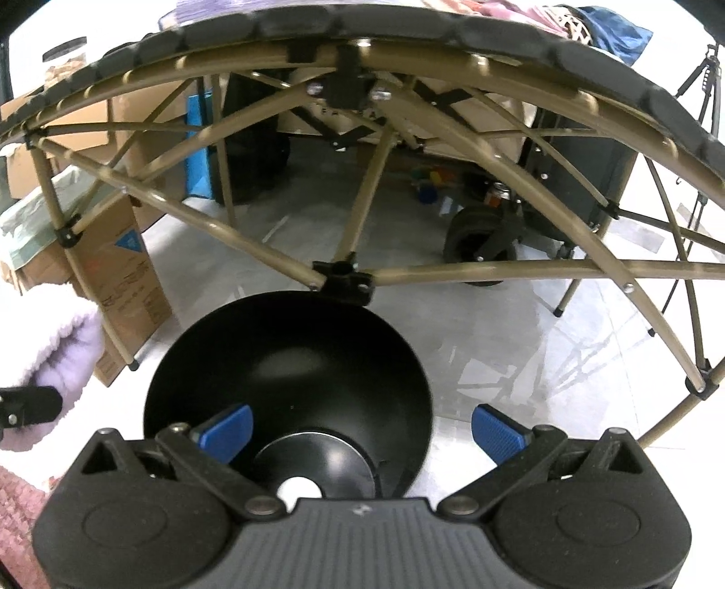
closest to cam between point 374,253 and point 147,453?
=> Point 147,453.
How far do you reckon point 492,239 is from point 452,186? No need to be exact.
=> ~540mm.
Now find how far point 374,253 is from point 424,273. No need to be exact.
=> ~580mm.
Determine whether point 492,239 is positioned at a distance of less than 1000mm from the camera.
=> Yes.
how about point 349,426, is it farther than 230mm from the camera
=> Yes.
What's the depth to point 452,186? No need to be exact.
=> ~1082mm.
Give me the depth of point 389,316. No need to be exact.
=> ~667mm.
